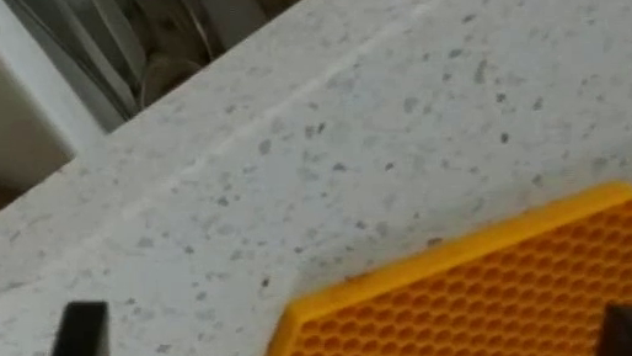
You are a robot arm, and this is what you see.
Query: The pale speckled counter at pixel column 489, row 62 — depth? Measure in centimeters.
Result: 22.1
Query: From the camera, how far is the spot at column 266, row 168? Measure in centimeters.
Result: 20.9
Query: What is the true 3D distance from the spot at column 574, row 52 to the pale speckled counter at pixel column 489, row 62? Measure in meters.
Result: 0.023
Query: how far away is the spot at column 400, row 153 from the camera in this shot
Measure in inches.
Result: 8.8
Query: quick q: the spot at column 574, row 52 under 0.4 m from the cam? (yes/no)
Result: Yes.
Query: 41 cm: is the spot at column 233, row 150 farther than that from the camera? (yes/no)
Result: No.
